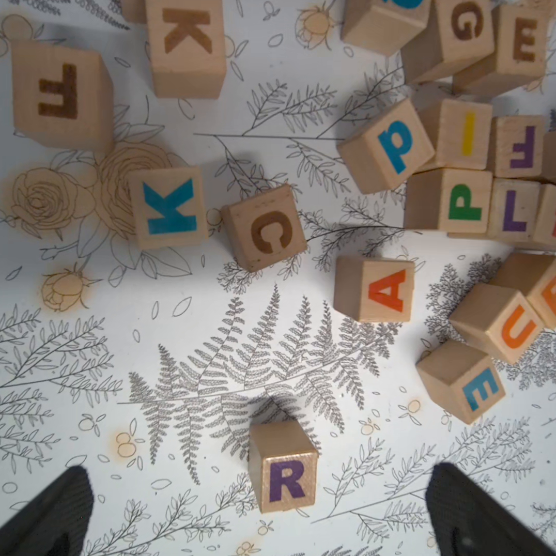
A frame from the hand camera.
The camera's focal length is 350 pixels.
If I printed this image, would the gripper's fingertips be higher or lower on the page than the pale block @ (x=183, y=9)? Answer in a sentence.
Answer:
The gripper's fingertips are lower in the image.
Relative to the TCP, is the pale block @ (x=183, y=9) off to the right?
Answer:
No.
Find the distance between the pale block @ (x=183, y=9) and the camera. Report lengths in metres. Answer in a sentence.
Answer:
Its depth is about 0.136 m.
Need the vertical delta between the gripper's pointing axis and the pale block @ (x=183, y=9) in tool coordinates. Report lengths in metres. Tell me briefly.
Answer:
Should be 0.116 m up.
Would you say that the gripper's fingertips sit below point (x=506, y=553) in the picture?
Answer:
No.
